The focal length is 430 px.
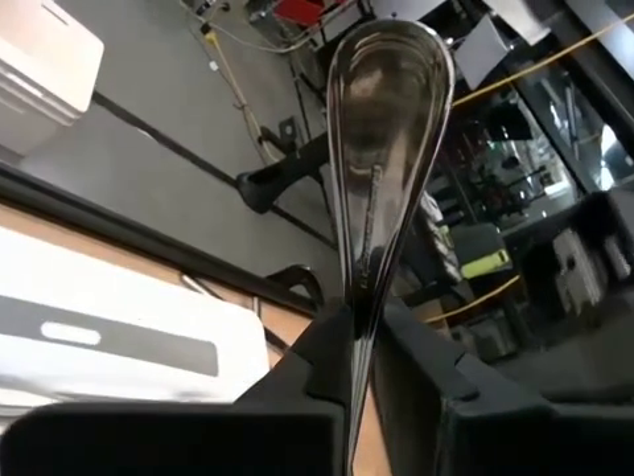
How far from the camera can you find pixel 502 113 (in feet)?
12.820

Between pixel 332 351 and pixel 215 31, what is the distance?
3.526m

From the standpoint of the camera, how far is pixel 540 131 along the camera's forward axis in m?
3.719

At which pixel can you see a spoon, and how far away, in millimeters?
(379, 146), 98 millimeters

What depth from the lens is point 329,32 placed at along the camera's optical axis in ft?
15.577

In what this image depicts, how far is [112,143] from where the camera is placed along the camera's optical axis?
1.705 metres

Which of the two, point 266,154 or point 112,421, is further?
point 266,154

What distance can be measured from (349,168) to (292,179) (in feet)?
7.660

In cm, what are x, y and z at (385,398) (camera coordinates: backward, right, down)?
(-8.3, 1.3, 3.1)

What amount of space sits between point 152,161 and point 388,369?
6.482 ft

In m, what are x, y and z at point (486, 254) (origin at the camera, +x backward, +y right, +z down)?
(-2.628, 1.038, 0.102)

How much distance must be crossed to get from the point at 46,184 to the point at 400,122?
0.312 metres

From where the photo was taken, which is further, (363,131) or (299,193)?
(299,193)

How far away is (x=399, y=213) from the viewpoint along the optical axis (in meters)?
0.096

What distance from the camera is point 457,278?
2144mm

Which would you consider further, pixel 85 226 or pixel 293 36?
pixel 293 36

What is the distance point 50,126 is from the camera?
1.204 metres

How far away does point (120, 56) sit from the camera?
2.030 meters
